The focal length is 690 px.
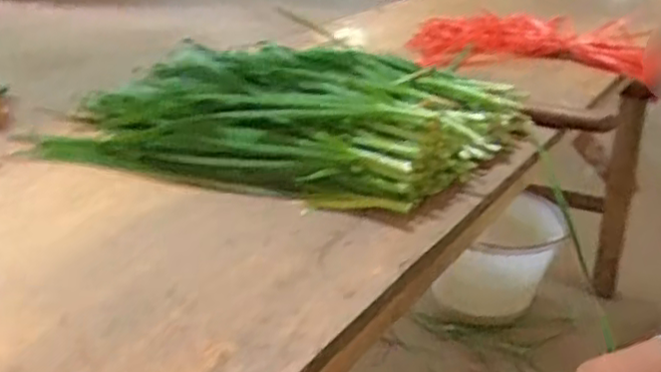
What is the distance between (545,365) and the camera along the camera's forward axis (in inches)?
55.05

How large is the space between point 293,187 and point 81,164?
0.686 ft

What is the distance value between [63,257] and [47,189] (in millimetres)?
109

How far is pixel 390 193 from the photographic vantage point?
558 mm

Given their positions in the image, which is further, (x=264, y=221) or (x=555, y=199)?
(x=555, y=199)

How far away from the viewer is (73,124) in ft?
2.42

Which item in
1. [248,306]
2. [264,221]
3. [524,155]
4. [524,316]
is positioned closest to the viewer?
[248,306]

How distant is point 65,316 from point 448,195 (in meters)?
0.32

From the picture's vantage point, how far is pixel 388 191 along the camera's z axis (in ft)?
1.83

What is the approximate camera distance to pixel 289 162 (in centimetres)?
57.9

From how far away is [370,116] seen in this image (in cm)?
57.7

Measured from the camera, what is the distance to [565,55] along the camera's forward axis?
0.95 metres

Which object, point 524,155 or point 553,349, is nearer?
point 524,155

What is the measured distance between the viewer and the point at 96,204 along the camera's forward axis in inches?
22.68

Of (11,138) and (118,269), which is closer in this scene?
(118,269)

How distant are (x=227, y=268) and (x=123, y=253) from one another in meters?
0.08

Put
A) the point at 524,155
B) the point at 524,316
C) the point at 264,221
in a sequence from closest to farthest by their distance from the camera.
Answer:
the point at 264,221 < the point at 524,155 < the point at 524,316

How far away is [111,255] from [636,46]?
0.77 metres

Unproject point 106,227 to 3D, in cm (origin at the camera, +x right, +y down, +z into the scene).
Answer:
(-17.6, 3.3, 53.8)

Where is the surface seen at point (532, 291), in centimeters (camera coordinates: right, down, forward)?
(43.5, 22.7, 148.0)

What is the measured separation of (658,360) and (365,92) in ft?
1.05

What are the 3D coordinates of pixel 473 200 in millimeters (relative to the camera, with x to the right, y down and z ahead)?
(121, 13, 583)

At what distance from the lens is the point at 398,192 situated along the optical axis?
55.5cm
